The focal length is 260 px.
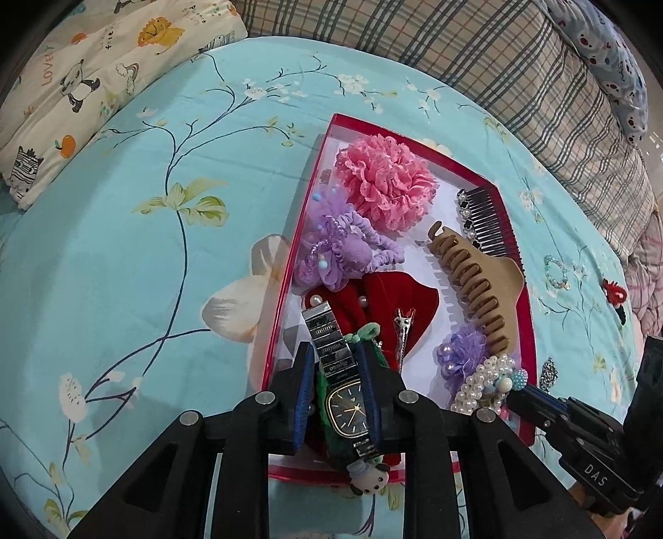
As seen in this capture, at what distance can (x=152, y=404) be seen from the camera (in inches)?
4.41

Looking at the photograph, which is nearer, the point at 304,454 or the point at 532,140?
the point at 304,454

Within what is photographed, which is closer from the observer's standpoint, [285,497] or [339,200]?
[285,497]

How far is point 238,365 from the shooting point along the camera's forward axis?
14.0cm

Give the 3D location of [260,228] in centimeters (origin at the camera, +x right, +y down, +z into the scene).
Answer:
(-5.3, -3.9, 17.9)

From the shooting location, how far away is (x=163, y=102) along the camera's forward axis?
199 mm

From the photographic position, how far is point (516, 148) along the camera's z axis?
1.053ft

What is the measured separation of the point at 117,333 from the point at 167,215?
3.69 inches

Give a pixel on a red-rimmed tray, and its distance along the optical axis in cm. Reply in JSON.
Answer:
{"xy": [290, 265], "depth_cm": 15.4}

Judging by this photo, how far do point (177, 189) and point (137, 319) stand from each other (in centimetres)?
10.7

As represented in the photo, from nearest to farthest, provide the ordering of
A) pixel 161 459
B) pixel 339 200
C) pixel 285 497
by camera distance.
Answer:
pixel 161 459, pixel 285 497, pixel 339 200

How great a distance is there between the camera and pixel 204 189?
0.177m

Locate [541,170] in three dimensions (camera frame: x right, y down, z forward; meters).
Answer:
(0.383, -0.206, 0.322)

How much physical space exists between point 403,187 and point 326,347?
150 mm

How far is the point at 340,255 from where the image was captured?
16.1 cm

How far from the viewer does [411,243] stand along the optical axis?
218 mm

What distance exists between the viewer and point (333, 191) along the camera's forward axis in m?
0.170

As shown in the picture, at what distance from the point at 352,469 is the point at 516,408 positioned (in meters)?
0.139

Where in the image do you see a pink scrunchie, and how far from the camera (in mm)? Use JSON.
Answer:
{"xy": [385, 183], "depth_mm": 190}
